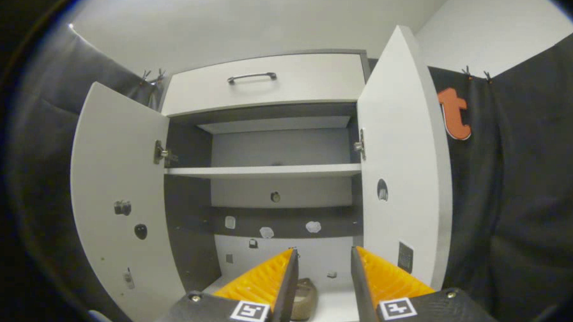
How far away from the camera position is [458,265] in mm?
601

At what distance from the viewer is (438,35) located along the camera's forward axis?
1.183 meters

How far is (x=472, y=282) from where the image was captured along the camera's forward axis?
0.558 metres

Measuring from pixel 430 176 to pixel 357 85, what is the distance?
14.12 inches

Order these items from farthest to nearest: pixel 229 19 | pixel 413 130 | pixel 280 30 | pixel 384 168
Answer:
pixel 280 30
pixel 229 19
pixel 384 168
pixel 413 130

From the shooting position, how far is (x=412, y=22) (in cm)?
138.6

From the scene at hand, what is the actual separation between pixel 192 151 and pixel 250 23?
1844mm

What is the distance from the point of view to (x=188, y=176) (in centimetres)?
60.1

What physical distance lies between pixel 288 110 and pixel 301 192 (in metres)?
0.347

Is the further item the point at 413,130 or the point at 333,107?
the point at 333,107

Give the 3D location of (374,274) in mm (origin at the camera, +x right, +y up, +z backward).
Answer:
(48, -76, -95)

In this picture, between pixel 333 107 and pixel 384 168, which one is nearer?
pixel 384 168

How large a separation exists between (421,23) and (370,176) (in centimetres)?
233.1

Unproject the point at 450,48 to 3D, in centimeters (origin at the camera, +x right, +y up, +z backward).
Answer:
(130.0, 110.5, -105.6)

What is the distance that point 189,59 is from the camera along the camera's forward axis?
1.906m

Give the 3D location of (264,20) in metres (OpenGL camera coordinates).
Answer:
(-0.299, 1.601, -1.637)

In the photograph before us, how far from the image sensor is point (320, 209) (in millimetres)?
675

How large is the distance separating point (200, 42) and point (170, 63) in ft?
1.536

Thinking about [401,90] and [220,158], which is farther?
[220,158]

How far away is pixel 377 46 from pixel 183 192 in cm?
254.6

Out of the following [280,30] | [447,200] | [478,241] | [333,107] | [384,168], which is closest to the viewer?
[447,200]

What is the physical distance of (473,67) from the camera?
83.9 cm

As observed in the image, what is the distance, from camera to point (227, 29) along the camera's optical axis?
1649mm
